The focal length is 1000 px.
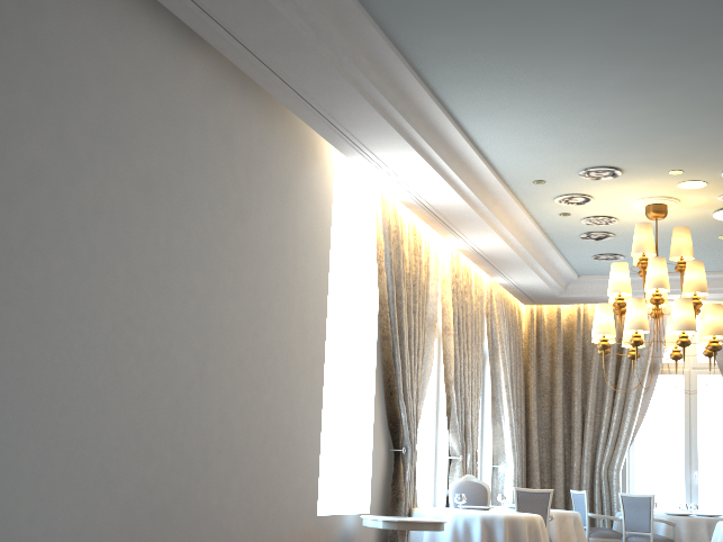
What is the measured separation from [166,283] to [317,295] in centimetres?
258

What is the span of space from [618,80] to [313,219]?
2.88m

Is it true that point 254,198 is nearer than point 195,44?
No

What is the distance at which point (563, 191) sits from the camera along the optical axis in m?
11.1

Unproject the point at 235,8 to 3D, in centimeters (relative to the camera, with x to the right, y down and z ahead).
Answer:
(-81, -169, 644)

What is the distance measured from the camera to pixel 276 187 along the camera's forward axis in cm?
840

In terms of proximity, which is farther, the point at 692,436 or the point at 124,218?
the point at 692,436

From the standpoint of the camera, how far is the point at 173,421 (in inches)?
266

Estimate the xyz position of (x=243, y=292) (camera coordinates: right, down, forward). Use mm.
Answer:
(-927, 172, 7775)

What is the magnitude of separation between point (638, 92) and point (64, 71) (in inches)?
185

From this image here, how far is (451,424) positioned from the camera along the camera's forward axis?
41.8 feet

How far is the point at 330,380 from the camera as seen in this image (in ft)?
35.0

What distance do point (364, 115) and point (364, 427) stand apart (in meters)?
3.64

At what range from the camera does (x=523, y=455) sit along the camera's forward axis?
15842 millimetres

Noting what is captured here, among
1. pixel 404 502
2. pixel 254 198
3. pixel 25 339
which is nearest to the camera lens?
pixel 25 339

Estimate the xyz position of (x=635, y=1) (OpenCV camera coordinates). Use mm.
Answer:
(1803, -1772, 6762)

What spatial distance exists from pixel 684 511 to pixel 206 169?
980 centimetres

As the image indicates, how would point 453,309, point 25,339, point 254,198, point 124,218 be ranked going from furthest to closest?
1. point 453,309
2. point 254,198
3. point 124,218
4. point 25,339

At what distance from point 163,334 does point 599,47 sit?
3786mm

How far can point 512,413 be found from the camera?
14.9 m

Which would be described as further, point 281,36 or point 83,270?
point 281,36

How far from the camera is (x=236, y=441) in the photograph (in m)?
7.58

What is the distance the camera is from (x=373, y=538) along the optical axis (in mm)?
10303
